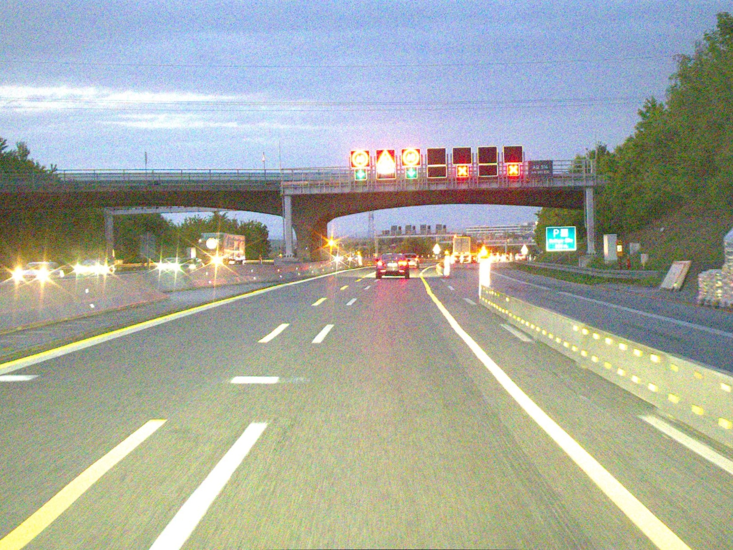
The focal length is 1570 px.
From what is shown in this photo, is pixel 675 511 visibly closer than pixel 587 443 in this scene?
Yes

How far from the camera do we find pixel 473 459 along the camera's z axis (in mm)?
11604

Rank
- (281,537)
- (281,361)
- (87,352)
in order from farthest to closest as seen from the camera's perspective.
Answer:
1. (87,352)
2. (281,361)
3. (281,537)

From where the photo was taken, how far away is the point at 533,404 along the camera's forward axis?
15587mm

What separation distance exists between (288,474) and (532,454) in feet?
6.99

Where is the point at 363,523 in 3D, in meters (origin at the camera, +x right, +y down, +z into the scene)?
(-0.02, 1.38, 8.80)

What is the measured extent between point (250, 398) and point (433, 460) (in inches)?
193

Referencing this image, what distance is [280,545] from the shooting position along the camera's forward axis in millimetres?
8102

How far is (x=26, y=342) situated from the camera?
2440 cm

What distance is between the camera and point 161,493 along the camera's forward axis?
9.88 metres

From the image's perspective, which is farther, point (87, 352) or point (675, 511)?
point (87, 352)

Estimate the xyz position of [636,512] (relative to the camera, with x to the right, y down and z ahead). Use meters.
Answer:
(1.58, 1.38, 9.17)

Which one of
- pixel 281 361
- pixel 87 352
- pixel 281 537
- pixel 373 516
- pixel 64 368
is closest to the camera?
pixel 281 537

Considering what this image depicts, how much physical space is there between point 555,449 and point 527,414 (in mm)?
2518

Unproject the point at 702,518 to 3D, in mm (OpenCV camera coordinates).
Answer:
(1910, 1373, 8904)

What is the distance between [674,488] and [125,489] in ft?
11.5

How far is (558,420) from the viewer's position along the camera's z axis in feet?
46.1

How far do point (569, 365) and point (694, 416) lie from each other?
7.43m

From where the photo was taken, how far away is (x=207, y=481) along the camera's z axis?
10.4 m

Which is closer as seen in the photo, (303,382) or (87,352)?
(303,382)

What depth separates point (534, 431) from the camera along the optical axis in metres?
13.4

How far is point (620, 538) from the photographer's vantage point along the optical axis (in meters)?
8.30

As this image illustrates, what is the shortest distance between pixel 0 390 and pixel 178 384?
201 cm
